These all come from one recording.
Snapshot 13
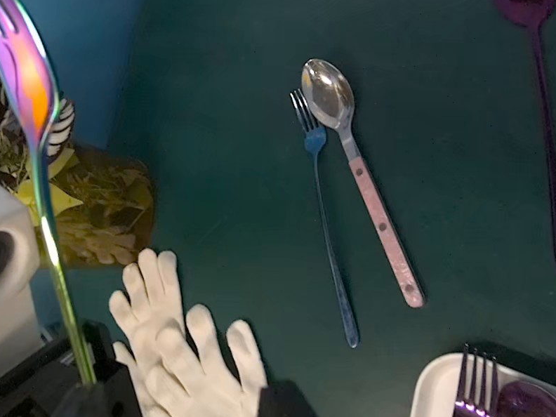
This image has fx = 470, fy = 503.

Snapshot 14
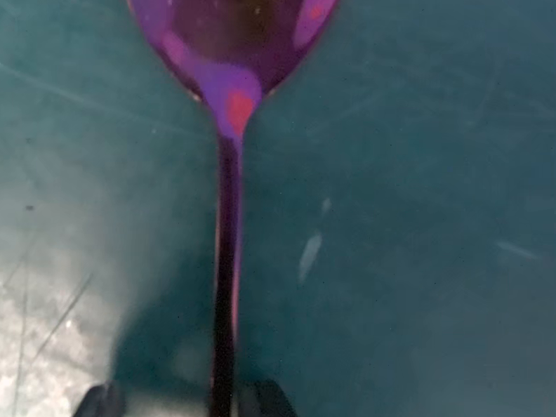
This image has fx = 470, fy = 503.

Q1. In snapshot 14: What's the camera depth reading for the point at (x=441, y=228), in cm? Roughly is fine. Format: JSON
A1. {"result_cm": 10}

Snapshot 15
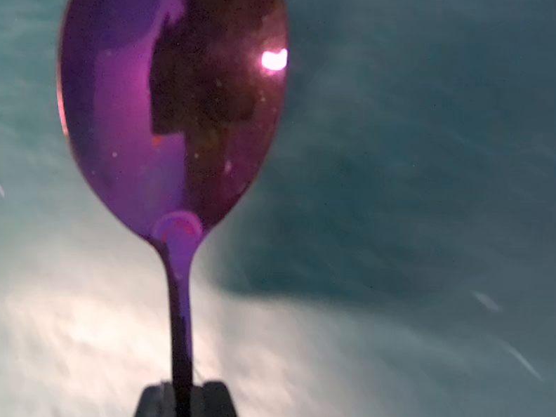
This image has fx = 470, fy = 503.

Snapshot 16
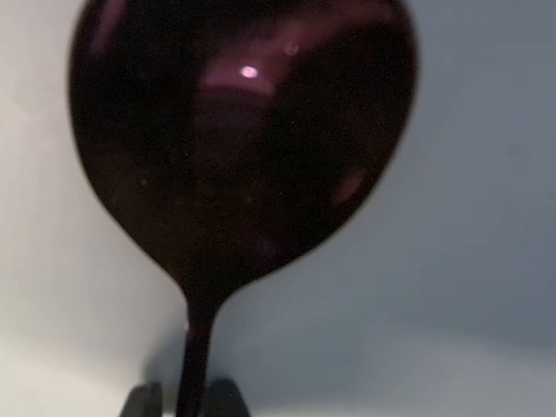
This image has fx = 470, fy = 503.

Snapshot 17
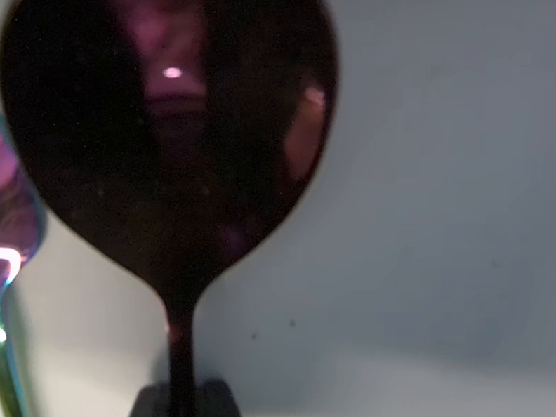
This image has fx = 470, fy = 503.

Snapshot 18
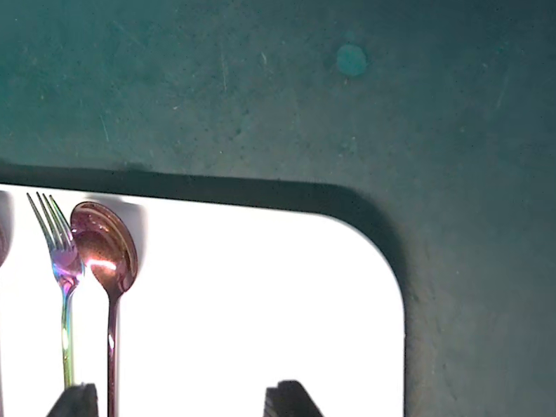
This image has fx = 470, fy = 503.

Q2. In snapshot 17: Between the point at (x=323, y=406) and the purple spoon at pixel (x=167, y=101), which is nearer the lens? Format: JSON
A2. {"result": "purple spoon at pixel (x=167, y=101)"}

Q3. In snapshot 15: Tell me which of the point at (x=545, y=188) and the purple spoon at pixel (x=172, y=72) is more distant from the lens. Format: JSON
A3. {"result": "point at (x=545, y=188)"}

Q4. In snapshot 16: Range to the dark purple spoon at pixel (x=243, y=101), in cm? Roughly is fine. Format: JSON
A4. {"result_cm": 6}

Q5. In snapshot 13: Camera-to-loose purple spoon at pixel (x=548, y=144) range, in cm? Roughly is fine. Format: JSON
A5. {"result_cm": 36}

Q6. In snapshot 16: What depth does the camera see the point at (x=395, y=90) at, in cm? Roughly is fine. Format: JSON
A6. {"result_cm": 7}

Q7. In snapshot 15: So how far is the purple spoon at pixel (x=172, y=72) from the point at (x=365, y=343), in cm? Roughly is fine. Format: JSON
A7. {"result_cm": 7}

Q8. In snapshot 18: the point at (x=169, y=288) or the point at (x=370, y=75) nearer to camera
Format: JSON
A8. {"result": "point at (x=370, y=75)"}

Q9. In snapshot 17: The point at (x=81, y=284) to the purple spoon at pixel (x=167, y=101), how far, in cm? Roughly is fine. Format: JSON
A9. {"result_cm": 4}

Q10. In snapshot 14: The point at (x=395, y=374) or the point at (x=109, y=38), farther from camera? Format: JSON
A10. {"result": "point at (x=395, y=374)"}

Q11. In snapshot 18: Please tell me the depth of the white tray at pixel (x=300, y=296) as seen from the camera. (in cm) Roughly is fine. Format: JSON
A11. {"result_cm": 23}

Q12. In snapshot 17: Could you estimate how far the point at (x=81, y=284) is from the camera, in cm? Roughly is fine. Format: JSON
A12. {"result_cm": 8}

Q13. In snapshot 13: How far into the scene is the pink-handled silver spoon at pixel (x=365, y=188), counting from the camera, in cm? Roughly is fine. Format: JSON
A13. {"result_cm": 42}

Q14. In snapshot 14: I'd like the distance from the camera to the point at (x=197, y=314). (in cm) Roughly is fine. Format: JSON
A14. {"result_cm": 10}

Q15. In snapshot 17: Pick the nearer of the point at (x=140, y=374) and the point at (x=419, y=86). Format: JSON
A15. {"result": "point at (x=419, y=86)"}

